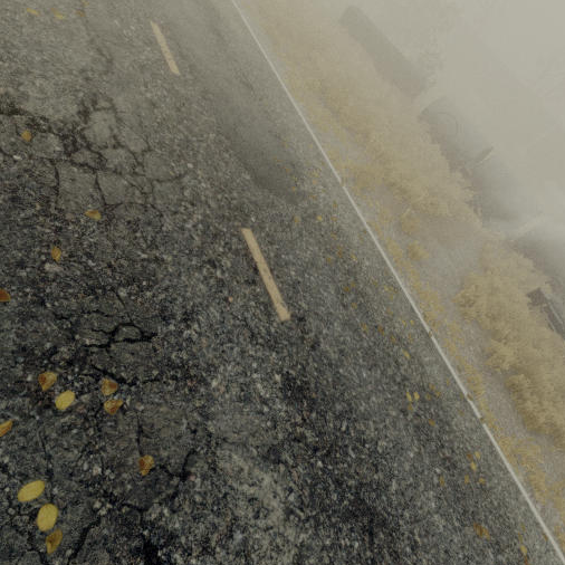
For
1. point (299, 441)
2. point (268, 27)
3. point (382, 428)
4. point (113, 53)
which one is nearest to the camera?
point (299, 441)

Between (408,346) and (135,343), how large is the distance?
4.53 m

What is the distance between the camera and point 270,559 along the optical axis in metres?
3.24

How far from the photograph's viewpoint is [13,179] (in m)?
3.83

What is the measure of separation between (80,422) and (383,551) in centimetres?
329

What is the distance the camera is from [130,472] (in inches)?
120

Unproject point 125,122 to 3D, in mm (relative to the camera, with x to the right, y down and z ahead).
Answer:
(-2170, -2251, 5110)

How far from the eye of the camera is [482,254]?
12401mm

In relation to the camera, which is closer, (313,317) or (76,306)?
(76,306)

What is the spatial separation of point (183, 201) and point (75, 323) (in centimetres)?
216

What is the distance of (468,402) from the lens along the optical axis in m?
6.50

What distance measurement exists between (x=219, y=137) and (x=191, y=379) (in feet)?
14.1

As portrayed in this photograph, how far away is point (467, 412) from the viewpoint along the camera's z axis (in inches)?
247

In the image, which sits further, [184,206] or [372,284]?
[372,284]

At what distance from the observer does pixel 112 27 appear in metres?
6.14

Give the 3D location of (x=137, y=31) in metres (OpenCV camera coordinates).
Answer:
(-2.59, -4.55, 6.52)

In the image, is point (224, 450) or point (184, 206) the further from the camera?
point (184, 206)

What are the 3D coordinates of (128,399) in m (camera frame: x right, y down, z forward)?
(-1.33, 1.02, 3.32)

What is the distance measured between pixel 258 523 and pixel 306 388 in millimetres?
1473

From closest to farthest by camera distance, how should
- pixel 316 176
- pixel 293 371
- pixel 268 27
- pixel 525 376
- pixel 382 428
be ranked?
pixel 293 371 < pixel 382 428 < pixel 316 176 < pixel 525 376 < pixel 268 27

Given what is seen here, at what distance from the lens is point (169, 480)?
10.4 feet

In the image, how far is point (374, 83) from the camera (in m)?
16.2
